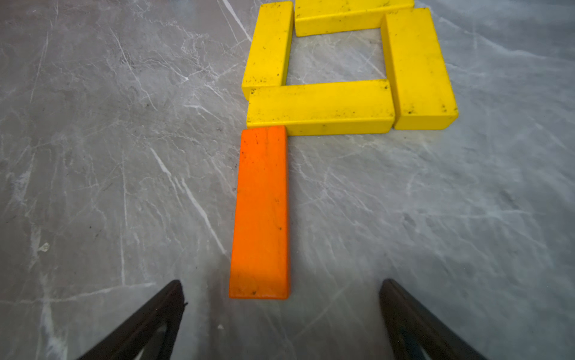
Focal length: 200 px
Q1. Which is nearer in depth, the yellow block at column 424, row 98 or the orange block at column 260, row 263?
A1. the orange block

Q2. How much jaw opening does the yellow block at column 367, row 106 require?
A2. 3.2 cm

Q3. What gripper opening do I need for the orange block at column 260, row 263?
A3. 2.9 cm

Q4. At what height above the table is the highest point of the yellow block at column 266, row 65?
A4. 1.5 cm

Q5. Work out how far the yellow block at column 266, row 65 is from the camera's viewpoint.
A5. 14.8 cm

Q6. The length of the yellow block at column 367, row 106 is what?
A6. 9.1 cm

